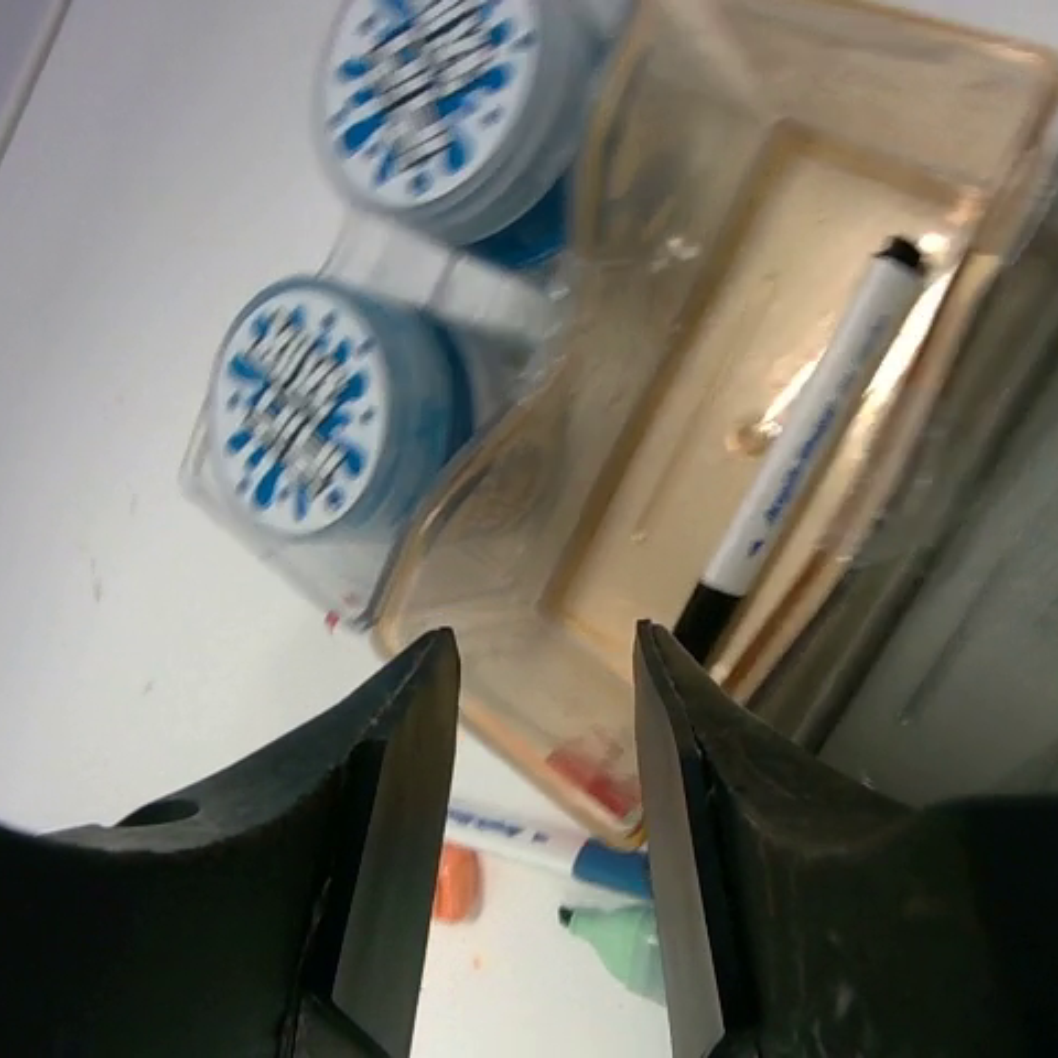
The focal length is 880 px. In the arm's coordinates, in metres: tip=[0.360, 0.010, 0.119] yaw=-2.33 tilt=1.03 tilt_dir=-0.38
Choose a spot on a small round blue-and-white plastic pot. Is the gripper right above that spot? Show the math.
Small round blue-and-white plastic pot: at (450, 100)
Going straight down, the gripper lands at: (736, 624)
Error right in the image ≈ -0.032 m
Error up in the image ≈ 0.113 m
Image right, in the arm's axes = (cos(yaw), sin(yaw)) = (cos(-2.33), sin(-2.33)) = (-0.688, -0.725)
Image up, in the arm's axes = (-sin(yaw), cos(yaw)) = (0.725, -0.688)
Move = error right × image right + error up × image up = -0.032 × (-0.688, -0.725) + 0.113 × (0.725, -0.688) = (0.104, -0.055) m
New position = tip + move = (0.360, 0.010) + (0.104, -0.055) = (0.464, -0.045) m
Distance to move = √(0.104² + (-0.055)²) = 0.118 m
Lined up (within 0.02 m)? 0.118 ≥ 0.02, so no
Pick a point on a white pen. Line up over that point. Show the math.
White pen: at (891, 285)
Going straight down, the gripper lands at: (736, 624)
Error right in the image ≈ 0.042 m
Error up in the image ≈ 0.080 m
Image right, in the arm's axes = (cos(yaw), sin(yaw)) = (cos(-2.33), sin(-2.33)) = (-0.688, -0.725)
Image up, in the arm's axes = (-sin(yaw), cos(yaw)) = (0.725, -0.688)
Move = error right × image right + error up × image up = 0.042 × (-0.688, -0.725) + 0.080 × (0.725, -0.688) = (0.029, -0.085) m
New position = tip + move = (0.360, 0.010) + (0.029, -0.085) = (0.389, -0.075) m
Distance to move = √(0.029² + (-0.085)²) = 0.090 m
Lined up to begin with (within 0.02 m)? 0.090 ≥ 0.02, so no
